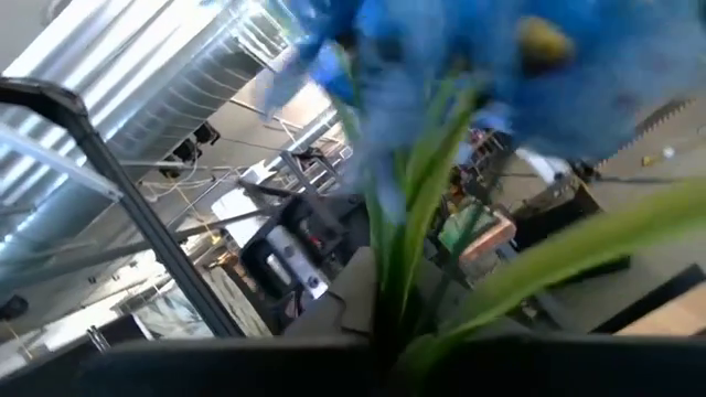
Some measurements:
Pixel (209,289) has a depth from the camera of 66.5 centimetres.
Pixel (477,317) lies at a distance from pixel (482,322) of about 0.2 centimetres.
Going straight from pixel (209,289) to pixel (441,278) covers 67.3 centimetres.
